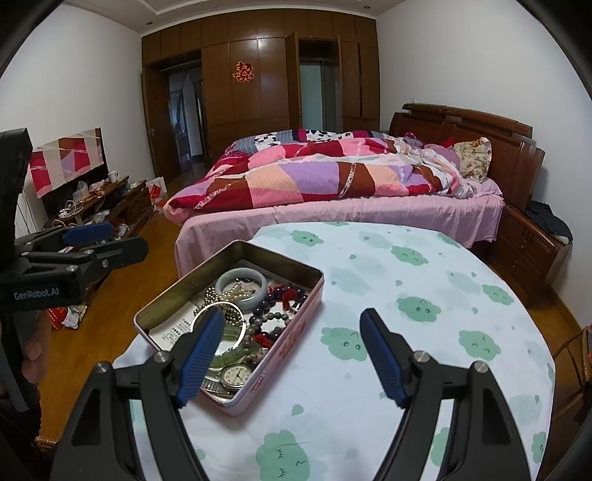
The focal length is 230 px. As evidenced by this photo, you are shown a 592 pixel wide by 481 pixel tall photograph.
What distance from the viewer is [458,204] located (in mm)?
963

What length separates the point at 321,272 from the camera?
0.924 ft

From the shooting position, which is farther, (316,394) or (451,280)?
(451,280)

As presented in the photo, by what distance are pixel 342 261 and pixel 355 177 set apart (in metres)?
0.717

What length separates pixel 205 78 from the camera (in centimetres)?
230.0

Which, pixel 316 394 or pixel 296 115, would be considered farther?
pixel 296 115

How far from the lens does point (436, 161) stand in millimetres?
1122

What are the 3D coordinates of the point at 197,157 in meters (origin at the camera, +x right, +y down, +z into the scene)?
(-1.948, -2.013, 4.218)

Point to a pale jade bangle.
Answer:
[226, 278]

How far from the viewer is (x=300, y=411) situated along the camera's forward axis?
0.580ft

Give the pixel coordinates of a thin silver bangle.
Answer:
(243, 329)

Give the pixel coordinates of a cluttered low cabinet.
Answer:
(104, 207)

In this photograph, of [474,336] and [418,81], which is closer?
[474,336]

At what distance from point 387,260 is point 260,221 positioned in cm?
60.7

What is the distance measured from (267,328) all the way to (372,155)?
118.9 cm

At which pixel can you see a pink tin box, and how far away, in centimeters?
(282, 353), 22.1 centimeters

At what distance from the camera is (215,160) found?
306.6 cm

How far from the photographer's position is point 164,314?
24.6cm

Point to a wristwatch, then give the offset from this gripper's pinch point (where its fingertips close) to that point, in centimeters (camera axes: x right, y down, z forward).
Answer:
(235,374), offset (-5.4, 8.4, 6.8)

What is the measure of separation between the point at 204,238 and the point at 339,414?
831 mm

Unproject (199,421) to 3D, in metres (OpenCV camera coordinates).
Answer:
(-0.086, 0.163, 0.161)

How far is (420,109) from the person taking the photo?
5.968 ft
